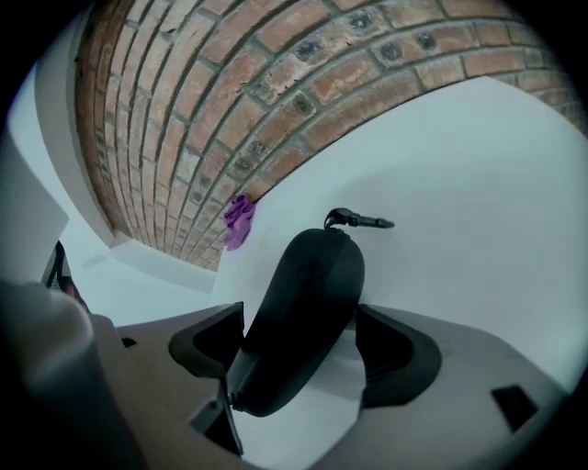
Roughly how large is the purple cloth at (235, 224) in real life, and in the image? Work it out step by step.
Real size ≈ 15.1 cm
Edges: (230, 250), (243, 194)
Apparent size = sqrt((243 - 230)^2 + (250 - 194)^2) = 57 px
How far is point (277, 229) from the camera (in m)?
0.254
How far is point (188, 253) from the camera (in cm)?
77.3
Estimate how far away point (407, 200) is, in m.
0.113
